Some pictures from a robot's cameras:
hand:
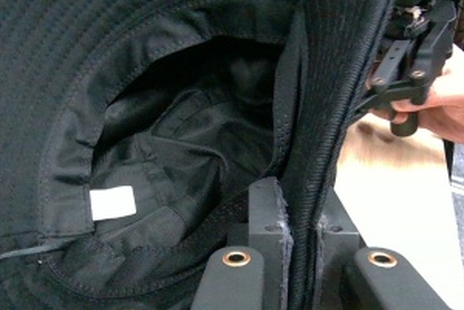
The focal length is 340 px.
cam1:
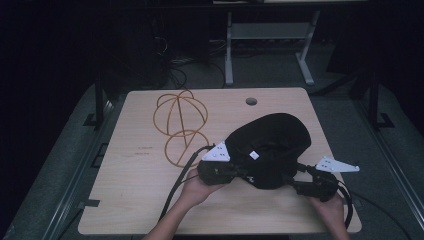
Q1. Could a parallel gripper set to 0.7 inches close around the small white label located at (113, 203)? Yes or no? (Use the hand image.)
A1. No.

